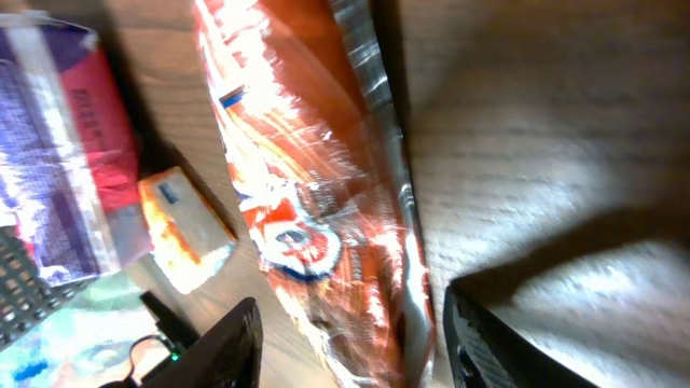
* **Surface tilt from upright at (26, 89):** 26 degrees
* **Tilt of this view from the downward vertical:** 54 degrees
